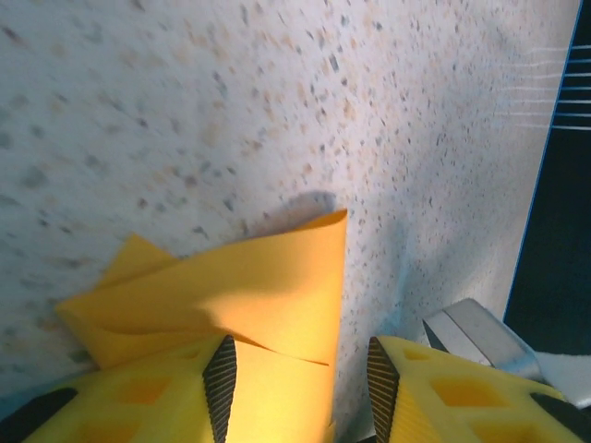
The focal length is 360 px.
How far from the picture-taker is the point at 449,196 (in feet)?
0.712

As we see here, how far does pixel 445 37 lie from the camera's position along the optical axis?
16.4 centimetres

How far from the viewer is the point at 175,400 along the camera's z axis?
60mm

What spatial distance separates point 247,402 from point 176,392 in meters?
0.055

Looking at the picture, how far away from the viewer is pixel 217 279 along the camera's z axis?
0.089m

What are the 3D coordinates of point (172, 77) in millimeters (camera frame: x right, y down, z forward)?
(-24, -28, 71)

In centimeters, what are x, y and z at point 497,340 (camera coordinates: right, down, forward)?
(7.2, 4.3, 12.7)

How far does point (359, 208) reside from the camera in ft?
0.454

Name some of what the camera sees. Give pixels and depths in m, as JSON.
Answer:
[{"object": "layered paper", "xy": [269, 277], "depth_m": 0.101}]

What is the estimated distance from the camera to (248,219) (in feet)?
0.313

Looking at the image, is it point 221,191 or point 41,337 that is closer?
point 41,337

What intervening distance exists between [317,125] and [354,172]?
28 millimetres

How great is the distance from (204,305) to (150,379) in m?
0.022

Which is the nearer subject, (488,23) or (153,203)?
(153,203)

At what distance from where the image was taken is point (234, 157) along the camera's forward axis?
8.7cm

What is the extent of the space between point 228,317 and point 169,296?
2.0cm

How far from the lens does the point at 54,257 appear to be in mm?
62

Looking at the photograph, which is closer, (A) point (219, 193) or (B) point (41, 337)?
(B) point (41, 337)
